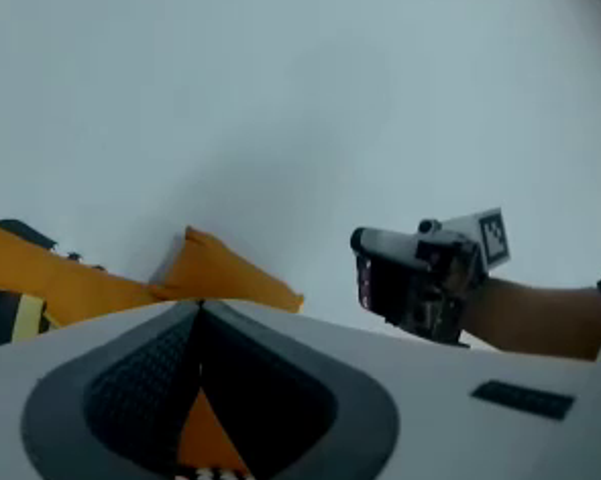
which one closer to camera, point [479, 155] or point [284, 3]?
Pretty sure it's point [284, 3].

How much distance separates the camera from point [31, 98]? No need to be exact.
That's 436 mm.

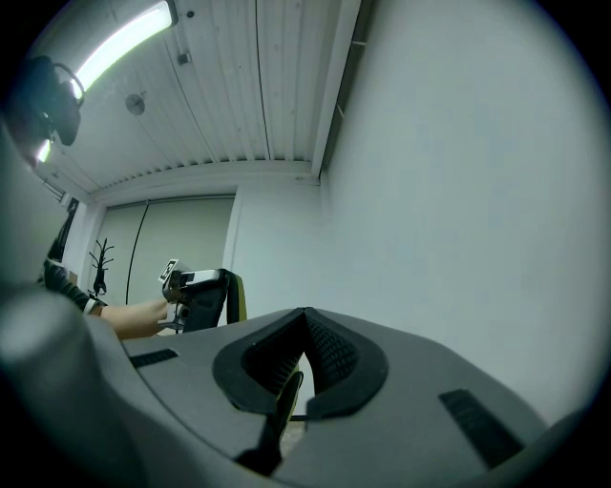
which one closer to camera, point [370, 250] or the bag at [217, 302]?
Pretty sure it's the bag at [217, 302].

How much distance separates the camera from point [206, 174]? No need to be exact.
That's 1338 mm.

